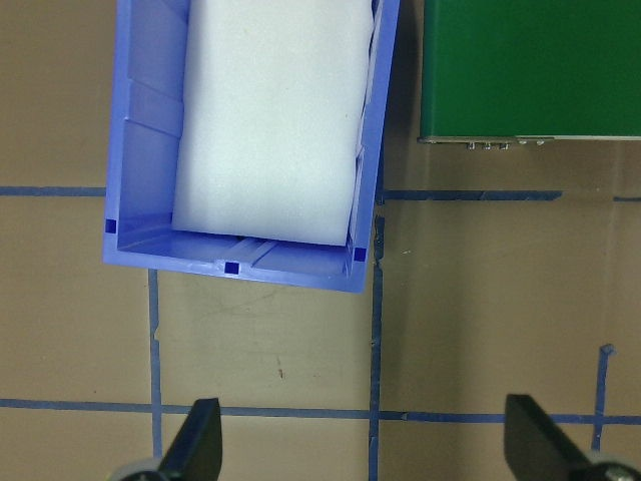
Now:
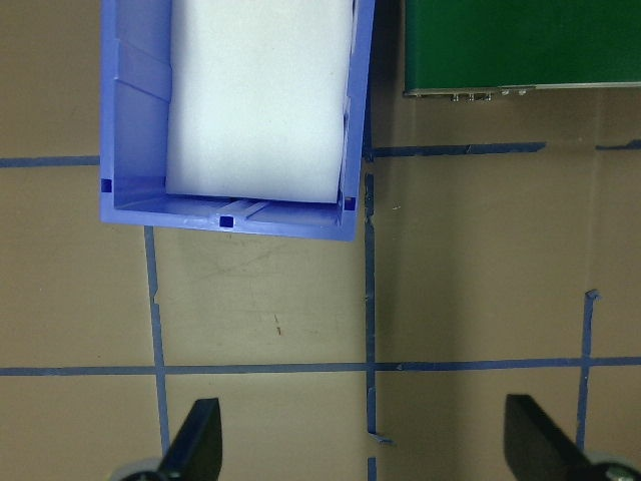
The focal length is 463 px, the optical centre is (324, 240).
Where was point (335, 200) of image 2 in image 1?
[343, 243]
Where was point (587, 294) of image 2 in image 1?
[601, 348]
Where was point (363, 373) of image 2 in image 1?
[366, 421]
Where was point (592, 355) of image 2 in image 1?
[605, 412]
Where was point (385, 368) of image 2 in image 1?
[389, 417]
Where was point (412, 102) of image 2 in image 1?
[426, 146]
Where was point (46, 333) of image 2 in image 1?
[42, 365]
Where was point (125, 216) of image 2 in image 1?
[128, 258]
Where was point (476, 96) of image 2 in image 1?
[492, 145]
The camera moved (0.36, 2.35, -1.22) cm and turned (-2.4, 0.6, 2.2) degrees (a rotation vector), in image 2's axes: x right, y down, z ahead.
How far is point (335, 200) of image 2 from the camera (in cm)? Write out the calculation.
Match in image 1: (343, 243)
Lens distortion: small
Corrected for the turn = (343, 243) rotated by (2.4, -0.6, -2.2) degrees = (338, 223)
Shift in y = 223 - 200 = 23 px
Pixels from centre = 223 - 240 = -17 px
Depth = (focal length · move down - pixels from centre · move ahead) / shift = (463 · 2.35 - (-17) · (-1.22)) / 23 = (1088.05 - 20.74) / 23 = 1067.31 / 23 = 46.4 cm
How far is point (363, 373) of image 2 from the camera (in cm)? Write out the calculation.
Match in image 1: (366, 421)
Lens distortion: small
Corrected for the turn = (366, 421) rotated by (2.4, -0.6, -2.2) degrees = (367, 397)
Shift in y = 397 - 373 = 24 px
Pixels from centre = 397 - 240 = 157 px
Depth = (focal length · move down - pixels from centre · move ahead) / shift = (463 · 2.35 - 157 · (-1.22)) / 24 = (1088.05 - (-191.54)) / 24 = 1279.59 / 24 = 53.3 cm
